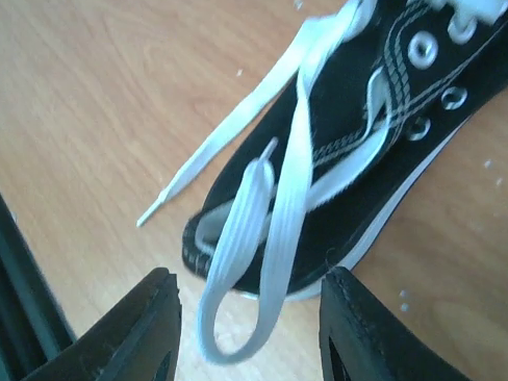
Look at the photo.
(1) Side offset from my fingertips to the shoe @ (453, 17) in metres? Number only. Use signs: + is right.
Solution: +0.061
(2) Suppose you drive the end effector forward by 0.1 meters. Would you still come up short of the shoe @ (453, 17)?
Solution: No.
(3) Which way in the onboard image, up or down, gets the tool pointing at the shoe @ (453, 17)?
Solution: up
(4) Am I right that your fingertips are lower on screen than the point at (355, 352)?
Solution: No.
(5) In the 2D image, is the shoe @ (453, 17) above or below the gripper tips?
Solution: Above.
